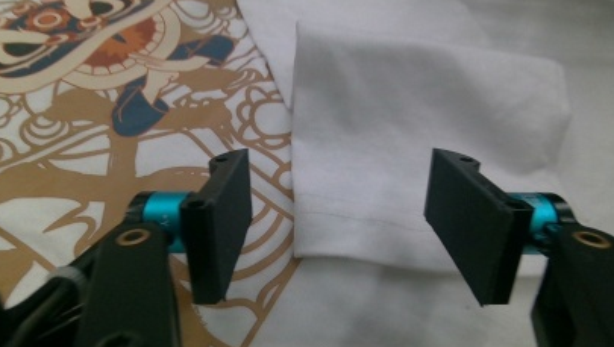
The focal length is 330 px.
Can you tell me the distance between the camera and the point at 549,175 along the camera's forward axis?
14.5cm

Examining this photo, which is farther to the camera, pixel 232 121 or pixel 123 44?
pixel 123 44

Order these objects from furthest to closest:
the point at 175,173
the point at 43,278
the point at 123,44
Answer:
the point at 123,44 > the point at 175,173 > the point at 43,278

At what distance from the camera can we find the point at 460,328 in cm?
10.2

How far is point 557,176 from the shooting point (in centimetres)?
14.5

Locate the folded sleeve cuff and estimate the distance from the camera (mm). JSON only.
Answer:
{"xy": [414, 140], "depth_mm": 145}

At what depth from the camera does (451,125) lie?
0.144 m

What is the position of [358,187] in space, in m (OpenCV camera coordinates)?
(0.020, 0.005, 0.130)

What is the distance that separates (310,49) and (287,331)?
108mm

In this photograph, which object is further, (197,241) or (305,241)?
(305,241)

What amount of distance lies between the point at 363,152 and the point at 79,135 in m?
0.116

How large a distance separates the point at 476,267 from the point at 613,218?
10.5 cm

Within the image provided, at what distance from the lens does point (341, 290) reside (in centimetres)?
10.5

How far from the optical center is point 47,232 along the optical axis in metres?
0.107

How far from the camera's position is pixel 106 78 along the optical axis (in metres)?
0.151

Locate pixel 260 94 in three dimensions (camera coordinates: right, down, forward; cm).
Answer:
(-2.2, -3.7, 15.6)

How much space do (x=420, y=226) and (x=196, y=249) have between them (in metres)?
0.084

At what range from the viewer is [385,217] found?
0.123 meters
